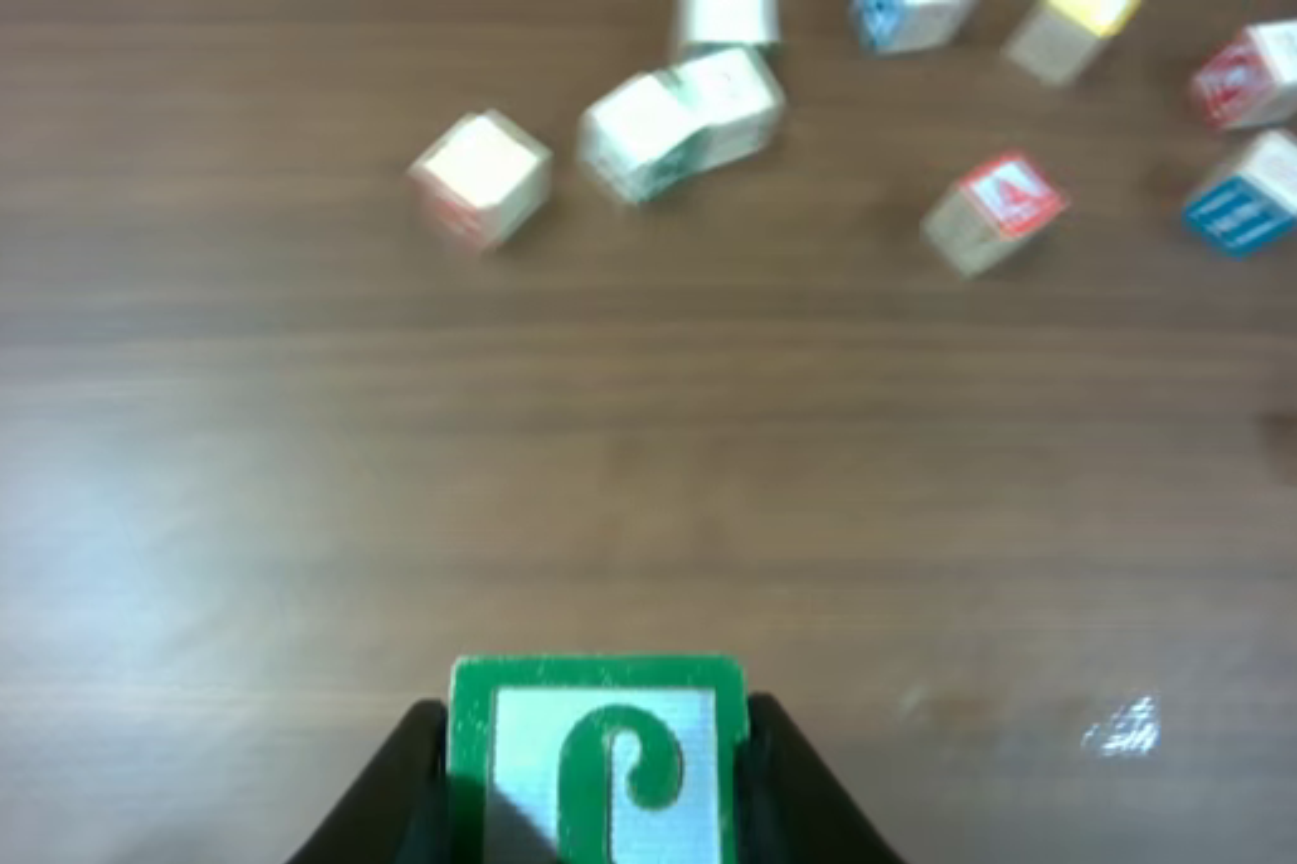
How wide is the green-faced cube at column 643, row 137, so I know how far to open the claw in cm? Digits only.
4.6

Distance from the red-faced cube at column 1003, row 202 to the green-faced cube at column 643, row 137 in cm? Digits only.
13.6

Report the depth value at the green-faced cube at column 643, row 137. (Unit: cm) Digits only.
29.8

